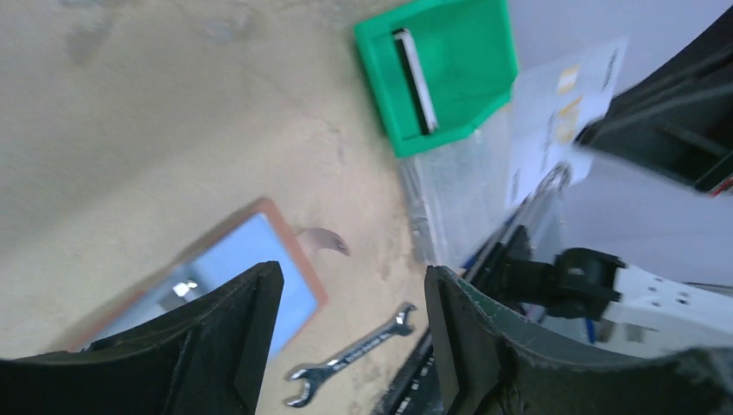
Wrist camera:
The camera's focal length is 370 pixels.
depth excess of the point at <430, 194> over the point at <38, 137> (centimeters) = 19
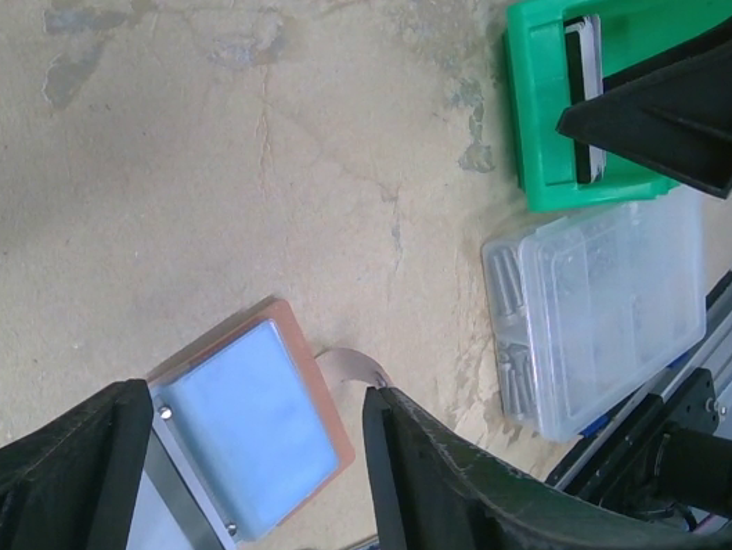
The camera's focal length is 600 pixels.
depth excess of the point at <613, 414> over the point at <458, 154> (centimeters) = 14
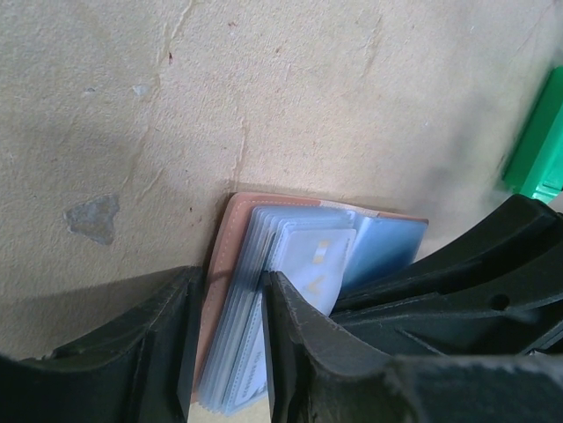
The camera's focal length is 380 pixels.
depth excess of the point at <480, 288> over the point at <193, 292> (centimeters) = 5
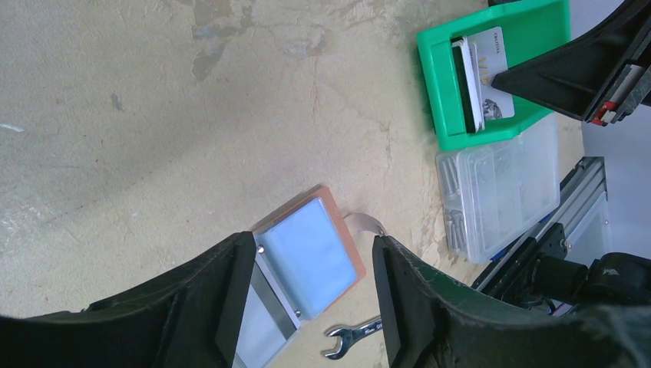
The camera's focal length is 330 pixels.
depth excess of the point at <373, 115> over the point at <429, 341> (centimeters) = 25
